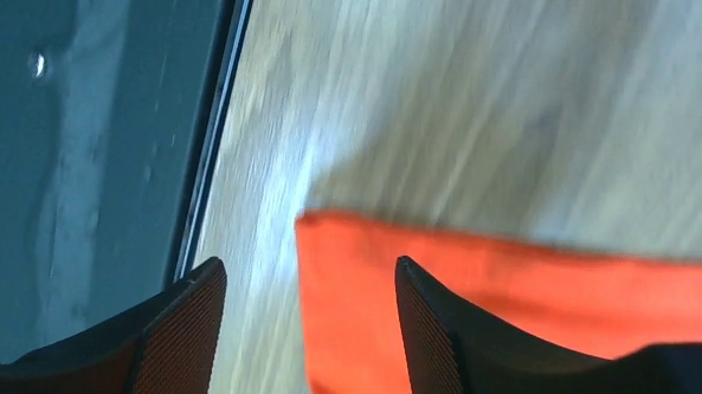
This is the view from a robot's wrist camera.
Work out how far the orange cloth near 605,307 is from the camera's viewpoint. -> 6.4 in
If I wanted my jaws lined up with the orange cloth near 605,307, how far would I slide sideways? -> 4.1 in to the right
